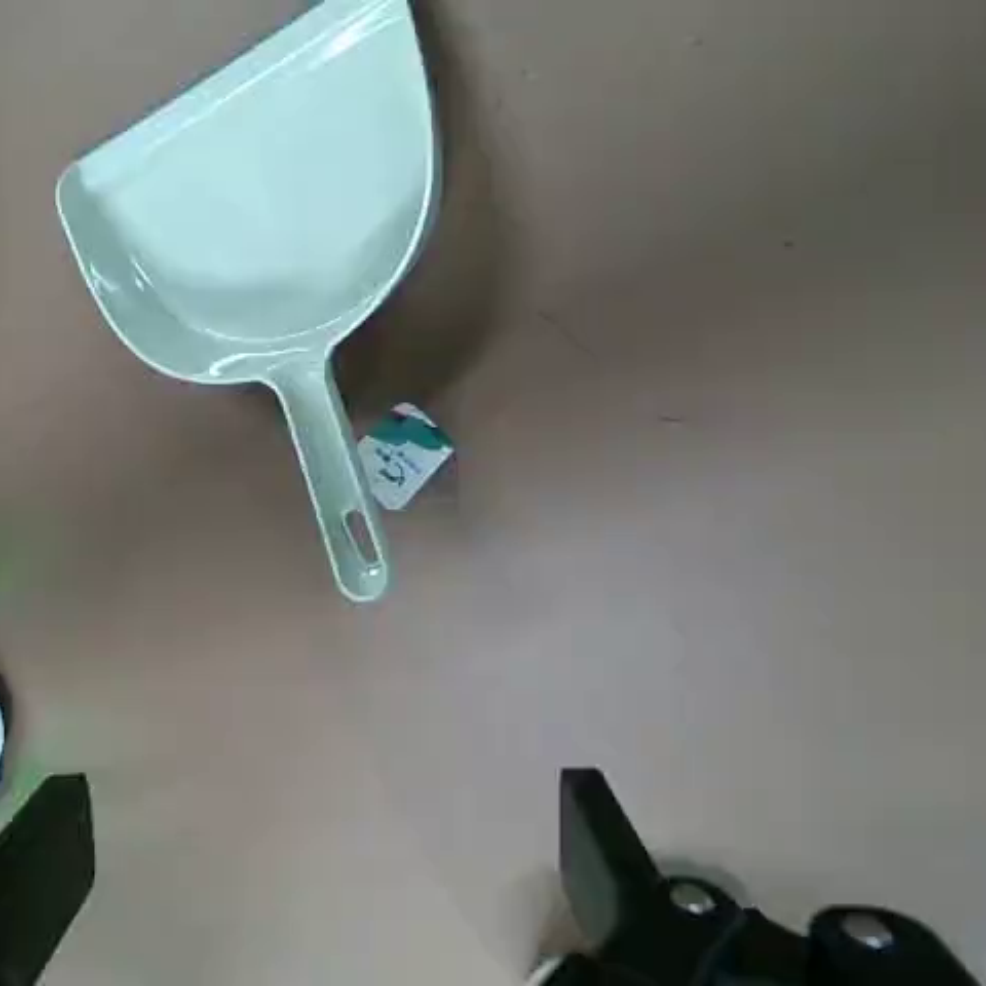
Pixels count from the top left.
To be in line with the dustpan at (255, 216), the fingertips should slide 6.2 cm left.
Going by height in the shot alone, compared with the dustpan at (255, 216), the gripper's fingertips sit lower.
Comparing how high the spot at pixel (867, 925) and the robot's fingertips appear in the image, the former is lower.
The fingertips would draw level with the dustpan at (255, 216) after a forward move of 32.3 cm.
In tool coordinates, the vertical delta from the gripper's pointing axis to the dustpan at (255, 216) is 17.9 cm up.
